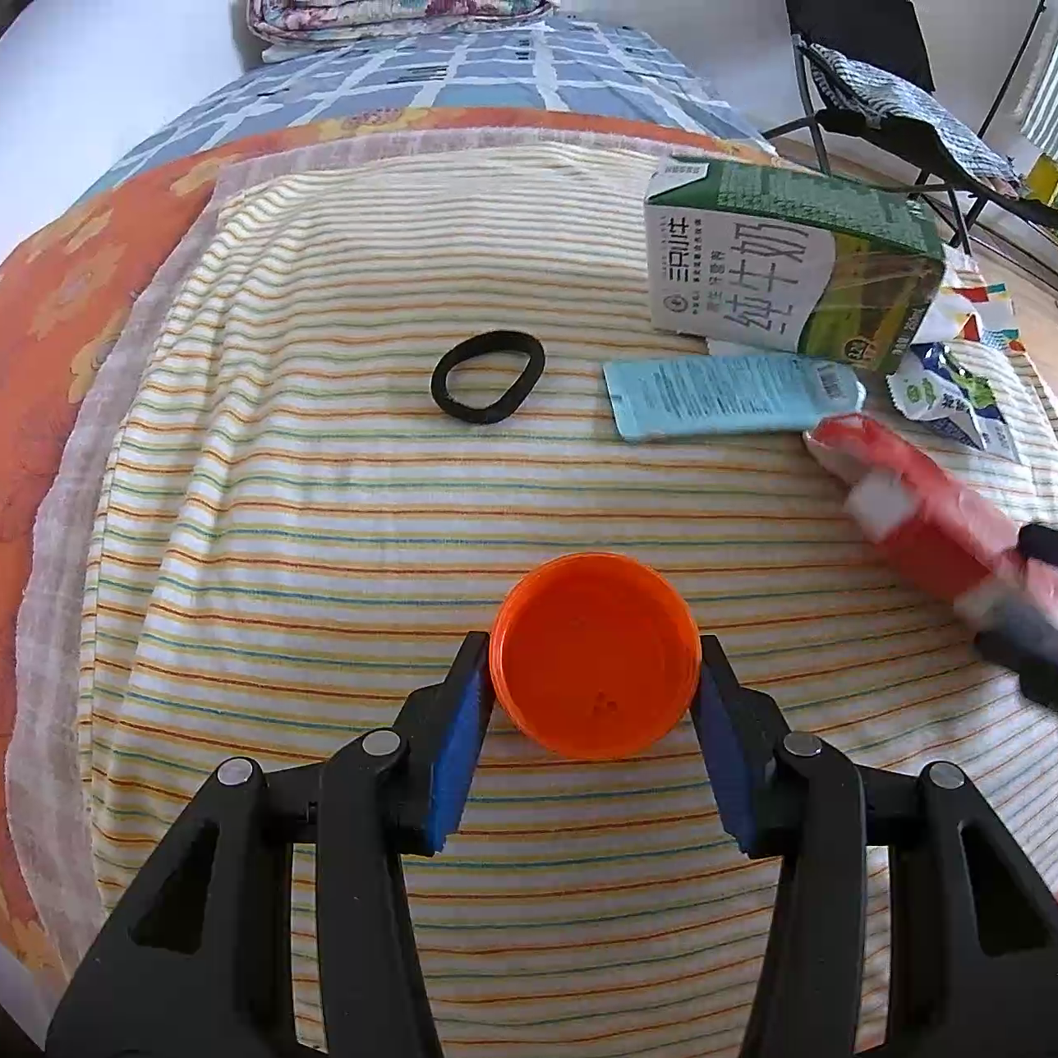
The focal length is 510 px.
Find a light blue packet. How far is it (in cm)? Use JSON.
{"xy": [725, 394], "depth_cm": 17.7}
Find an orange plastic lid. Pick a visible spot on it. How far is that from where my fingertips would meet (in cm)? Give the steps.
Where the fingertips would meet: at (587, 650), depth ~ 13.1 cm
Orange plastic lid: at (596, 655), depth ~ 11.0 cm
Forward = object depth - fingertip depth = 11.0 - 13.1 = -2.1 cm
Right of the fingertips ~ 0.2 cm
Down from the fingertips ~ -0.4 cm
Total distance = sqrt(forward**2 + right**2 + down**2) = sqrt((-2.1)**2 + 0.2**2 + (-0.4)**2) = 2.1 cm
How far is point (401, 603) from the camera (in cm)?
13.2
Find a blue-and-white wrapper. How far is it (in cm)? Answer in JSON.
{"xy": [952, 394], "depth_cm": 18.6}
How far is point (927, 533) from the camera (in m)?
0.126
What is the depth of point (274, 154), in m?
0.234
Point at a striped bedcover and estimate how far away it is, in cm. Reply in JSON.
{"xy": [298, 526], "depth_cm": 13.6}
